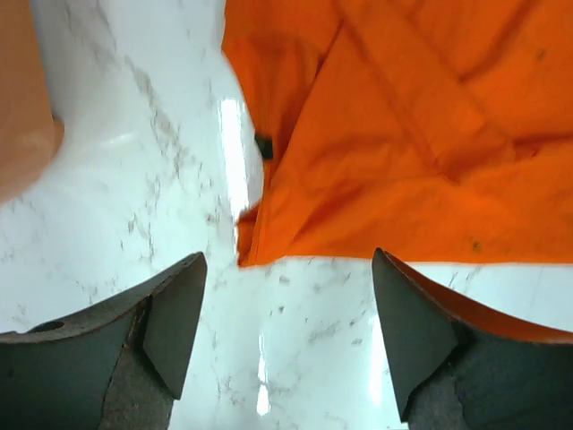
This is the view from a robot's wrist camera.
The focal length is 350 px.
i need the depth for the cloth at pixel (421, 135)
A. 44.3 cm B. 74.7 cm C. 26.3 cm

C

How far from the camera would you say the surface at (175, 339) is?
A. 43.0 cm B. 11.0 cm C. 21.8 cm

B

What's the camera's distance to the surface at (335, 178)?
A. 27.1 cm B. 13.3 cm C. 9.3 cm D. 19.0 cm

A

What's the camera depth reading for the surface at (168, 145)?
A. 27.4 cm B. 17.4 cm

A

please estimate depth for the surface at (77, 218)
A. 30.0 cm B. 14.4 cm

A

